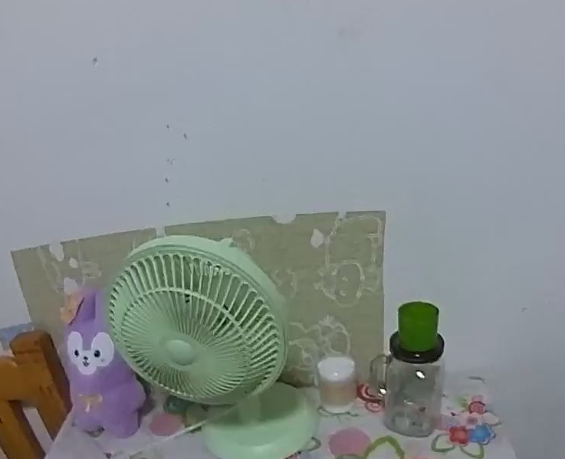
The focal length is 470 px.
Input: Would you say pixel (389,386) or pixel (254,333) is farther from the camera?
Output: Pixel (389,386) is the farther one.
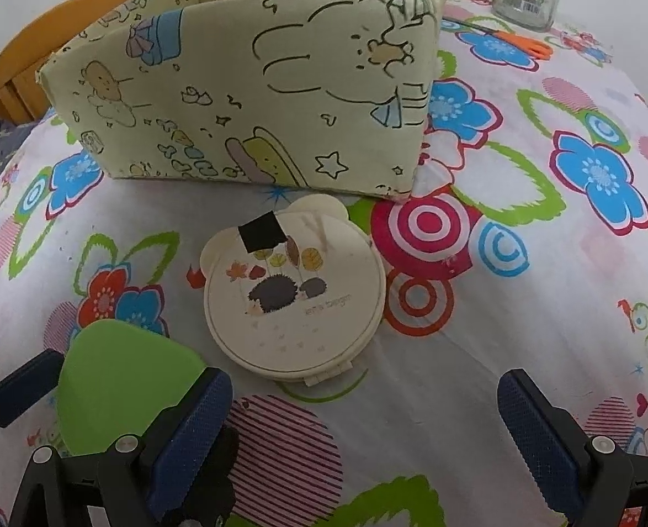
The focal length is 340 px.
Input: Would you say pixel (228,247) or pixel (543,78) is farther from the camera?
Output: Pixel (543,78) is the farther one.
